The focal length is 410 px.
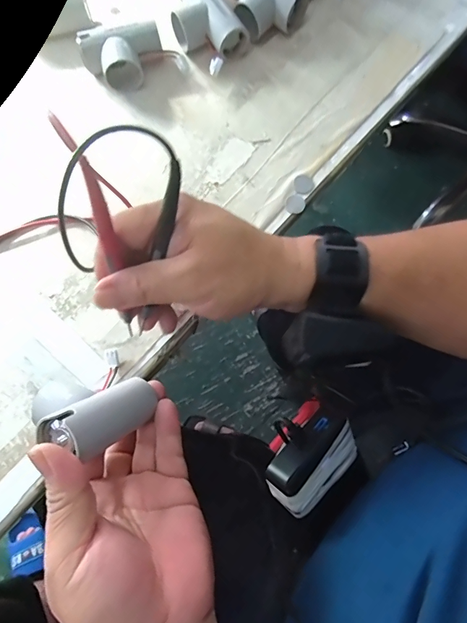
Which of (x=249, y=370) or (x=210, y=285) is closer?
(x=210, y=285)

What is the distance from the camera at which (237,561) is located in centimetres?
35.0

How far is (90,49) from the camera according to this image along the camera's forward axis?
0.376 metres

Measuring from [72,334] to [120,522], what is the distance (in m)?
0.147

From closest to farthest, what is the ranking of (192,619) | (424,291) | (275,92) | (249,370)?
(192,619) < (424,291) < (275,92) < (249,370)

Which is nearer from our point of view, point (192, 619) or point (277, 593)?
point (192, 619)

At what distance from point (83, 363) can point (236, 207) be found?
0.601 feet

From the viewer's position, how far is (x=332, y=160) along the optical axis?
368 millimetres

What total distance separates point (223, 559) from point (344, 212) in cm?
106.4

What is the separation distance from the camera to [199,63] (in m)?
0.399

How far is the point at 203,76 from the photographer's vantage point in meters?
0.397

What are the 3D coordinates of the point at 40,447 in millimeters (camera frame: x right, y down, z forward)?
(-102, 72, 215)

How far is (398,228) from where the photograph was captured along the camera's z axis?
4.280 feet

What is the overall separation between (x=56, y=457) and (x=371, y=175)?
1310 millimetres

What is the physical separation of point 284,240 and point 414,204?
1.156 m

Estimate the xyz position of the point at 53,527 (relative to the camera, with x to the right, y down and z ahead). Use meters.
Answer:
(-0.092, 0.110, 0.207)

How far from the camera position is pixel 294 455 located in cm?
28.1

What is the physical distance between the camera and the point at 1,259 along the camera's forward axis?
343 mm

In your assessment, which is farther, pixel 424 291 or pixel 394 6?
pixel 394 6

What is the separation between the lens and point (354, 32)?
407 mm

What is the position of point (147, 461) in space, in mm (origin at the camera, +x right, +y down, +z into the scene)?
(-60, 103, 280)

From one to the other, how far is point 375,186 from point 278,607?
4.065ft

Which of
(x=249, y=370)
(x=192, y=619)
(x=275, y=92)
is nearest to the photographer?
(x=192, y=619)
